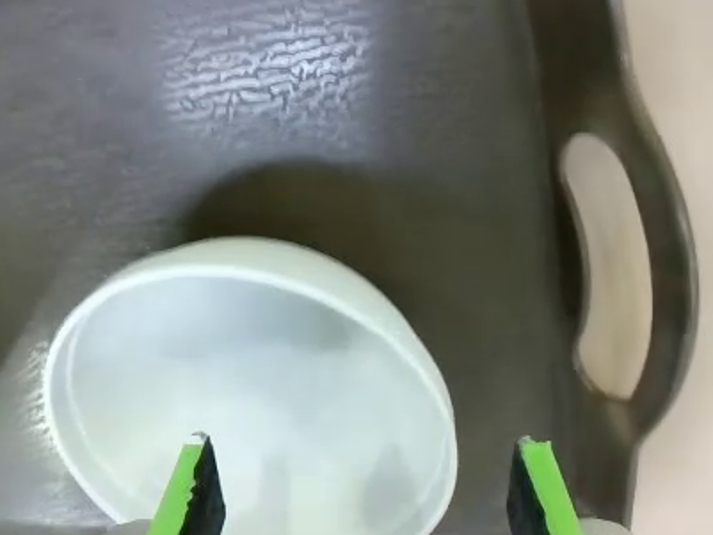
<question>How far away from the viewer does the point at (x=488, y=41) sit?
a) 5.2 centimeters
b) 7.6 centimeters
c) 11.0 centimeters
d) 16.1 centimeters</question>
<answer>d)</answer>
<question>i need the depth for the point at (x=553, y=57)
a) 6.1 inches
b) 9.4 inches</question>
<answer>a)</answer>
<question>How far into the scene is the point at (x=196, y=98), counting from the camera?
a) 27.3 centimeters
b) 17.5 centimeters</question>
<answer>b)</answer>
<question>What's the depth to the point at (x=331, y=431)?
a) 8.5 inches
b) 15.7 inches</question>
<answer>a)</answer>
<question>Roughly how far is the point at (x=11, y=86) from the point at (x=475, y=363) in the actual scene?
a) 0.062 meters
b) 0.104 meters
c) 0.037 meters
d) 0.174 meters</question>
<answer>d)</answer>
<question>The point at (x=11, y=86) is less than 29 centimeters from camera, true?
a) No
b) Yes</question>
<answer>b)</answer>
